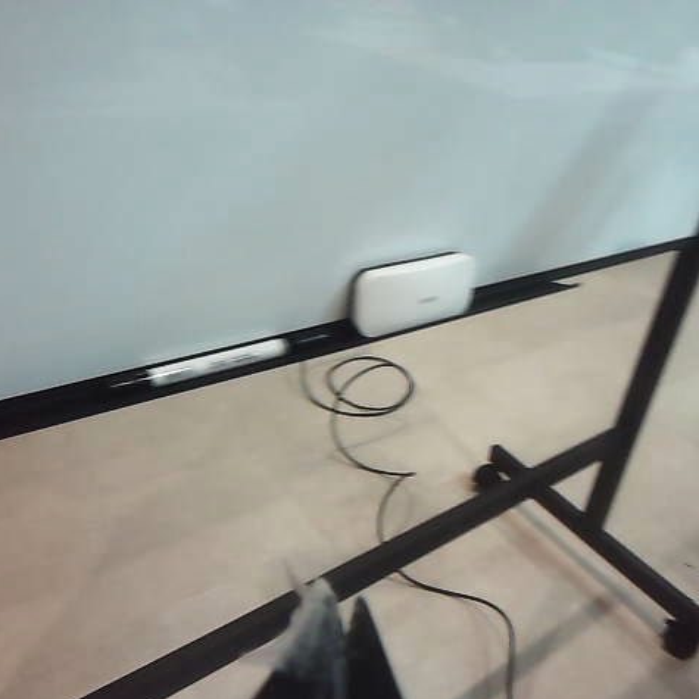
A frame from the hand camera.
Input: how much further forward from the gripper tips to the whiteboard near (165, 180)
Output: 37.6 centimeters
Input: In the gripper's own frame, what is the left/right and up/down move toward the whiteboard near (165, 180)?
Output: 15.3 centimeters to the left; 3.4 centimeters down
